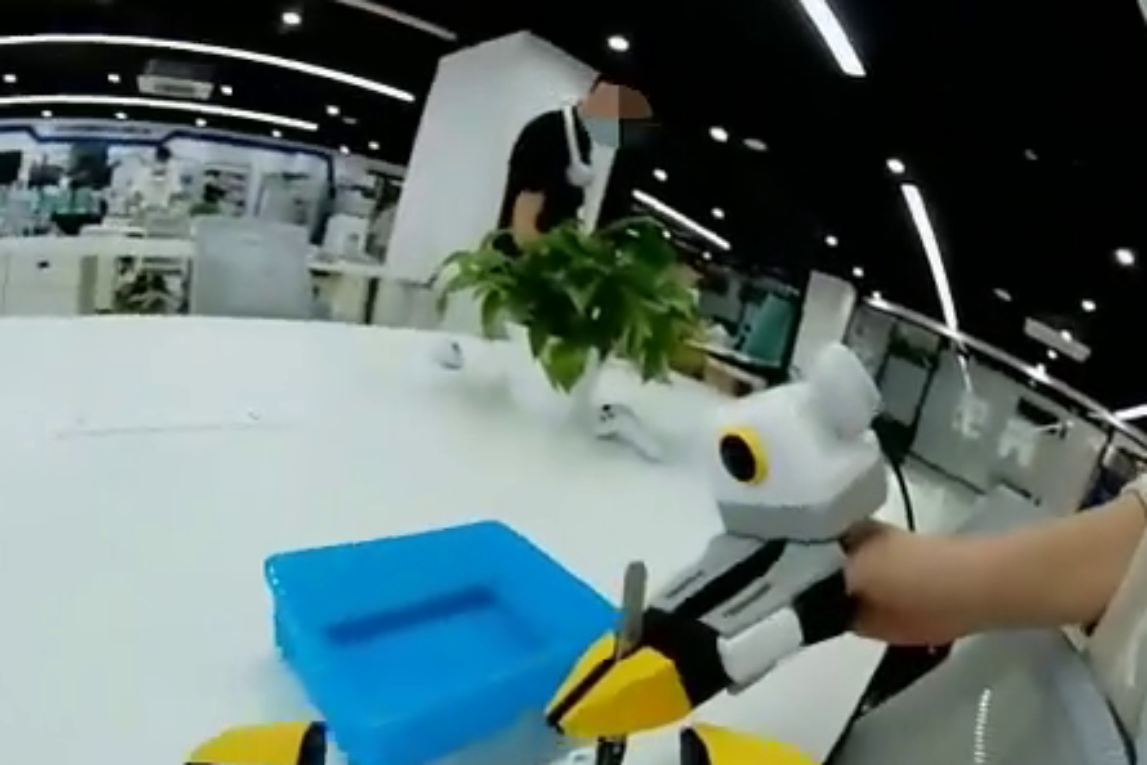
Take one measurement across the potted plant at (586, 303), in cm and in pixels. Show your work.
Actual size ≈ 33.1 cm
Endpoints: (480, 318), (695, 288)
Apparent size = √((695 − 480)² + (318 − 288)²) = 217 px
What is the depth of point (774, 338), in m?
1.70
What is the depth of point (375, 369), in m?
0.85
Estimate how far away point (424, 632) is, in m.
0.31
